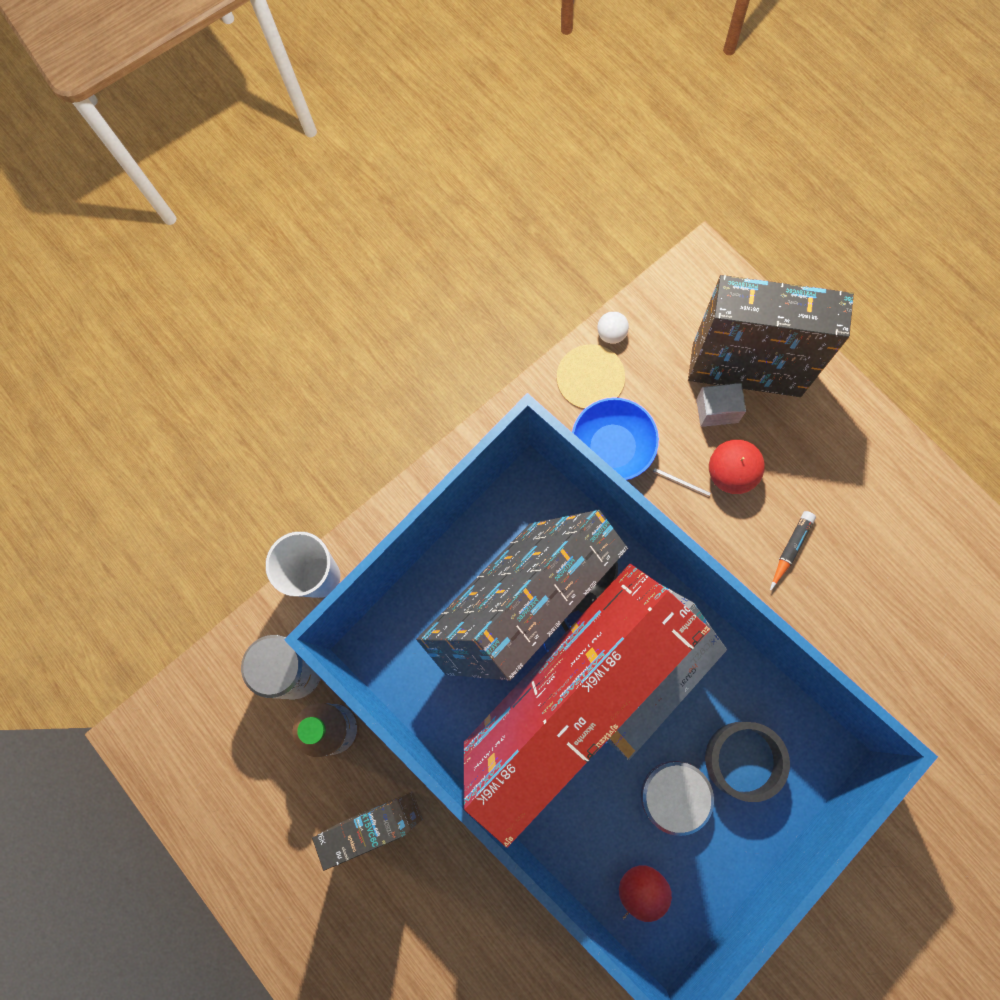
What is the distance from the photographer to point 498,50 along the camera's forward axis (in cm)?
216.8

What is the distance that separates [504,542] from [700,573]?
26.8cm

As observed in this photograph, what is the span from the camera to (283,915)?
3.736 ft

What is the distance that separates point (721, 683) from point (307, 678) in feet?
1.70

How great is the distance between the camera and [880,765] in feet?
3.53

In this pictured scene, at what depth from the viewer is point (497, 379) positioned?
1984 mm

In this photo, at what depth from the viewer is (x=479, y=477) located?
45.89 inches

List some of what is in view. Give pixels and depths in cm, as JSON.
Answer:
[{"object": "box", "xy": [367, 831], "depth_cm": 98.6}, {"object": "bottle", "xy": [325, 729], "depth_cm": 107.1}]

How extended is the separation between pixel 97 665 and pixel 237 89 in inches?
53.15

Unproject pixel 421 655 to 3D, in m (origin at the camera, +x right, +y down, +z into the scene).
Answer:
(-0.102, 0.201, 1.199)

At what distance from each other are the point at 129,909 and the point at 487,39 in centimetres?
196.3

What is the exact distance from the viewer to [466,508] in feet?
4.05

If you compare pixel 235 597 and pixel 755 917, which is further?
pixel 235 597

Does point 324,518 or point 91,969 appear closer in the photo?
point 91,969

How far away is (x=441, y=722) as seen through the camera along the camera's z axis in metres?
1.18

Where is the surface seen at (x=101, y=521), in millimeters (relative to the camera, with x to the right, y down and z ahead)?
(-841, 45, 1955)

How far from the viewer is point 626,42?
2.16m

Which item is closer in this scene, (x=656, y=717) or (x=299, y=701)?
(x=656, y=717)
